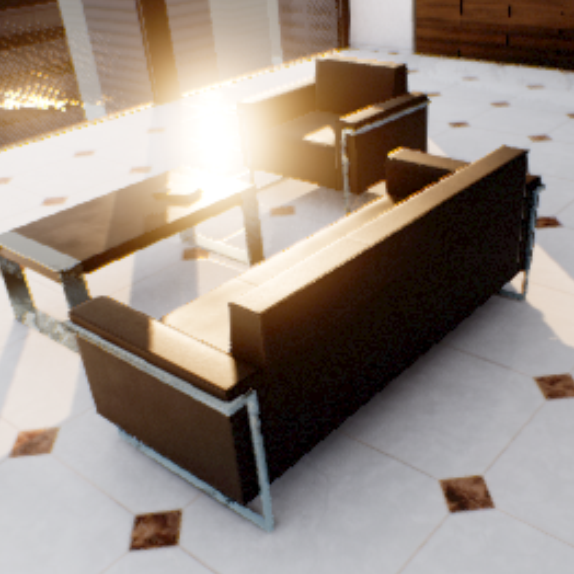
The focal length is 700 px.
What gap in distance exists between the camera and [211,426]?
6.91 feet

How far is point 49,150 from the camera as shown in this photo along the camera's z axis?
6.26 m

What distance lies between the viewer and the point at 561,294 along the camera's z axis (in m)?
3.45

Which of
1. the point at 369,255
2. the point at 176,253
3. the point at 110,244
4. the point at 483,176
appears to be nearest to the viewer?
the point at 369,255

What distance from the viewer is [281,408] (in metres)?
2.18

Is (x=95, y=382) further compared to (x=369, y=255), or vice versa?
(x=95, y=382)

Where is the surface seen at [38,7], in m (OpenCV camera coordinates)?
(-21.23, -24.02, 64.57)

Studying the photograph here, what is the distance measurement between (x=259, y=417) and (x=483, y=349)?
4.55 feet

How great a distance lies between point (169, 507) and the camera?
8.01ft

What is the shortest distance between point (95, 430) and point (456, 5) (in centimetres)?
697

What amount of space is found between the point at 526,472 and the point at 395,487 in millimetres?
476

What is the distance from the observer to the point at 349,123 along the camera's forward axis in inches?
164

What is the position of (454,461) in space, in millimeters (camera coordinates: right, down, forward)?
(621, 643, 2492)

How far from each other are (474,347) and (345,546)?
1261mm

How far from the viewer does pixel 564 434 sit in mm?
2552

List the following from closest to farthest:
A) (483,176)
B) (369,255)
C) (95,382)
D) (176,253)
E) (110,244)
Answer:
(369,255), (95,382), (483,176), (110,244), (176,253)

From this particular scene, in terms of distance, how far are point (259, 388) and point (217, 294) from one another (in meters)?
0.82

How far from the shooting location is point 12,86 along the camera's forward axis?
212 ft

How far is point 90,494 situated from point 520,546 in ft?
4.91

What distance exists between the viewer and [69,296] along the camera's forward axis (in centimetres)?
319

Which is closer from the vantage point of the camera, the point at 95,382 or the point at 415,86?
the point at 95,382

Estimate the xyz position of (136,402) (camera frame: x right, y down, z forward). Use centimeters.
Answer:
(-49, 39, 239)

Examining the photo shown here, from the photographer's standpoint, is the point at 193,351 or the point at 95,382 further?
the point at 95,382
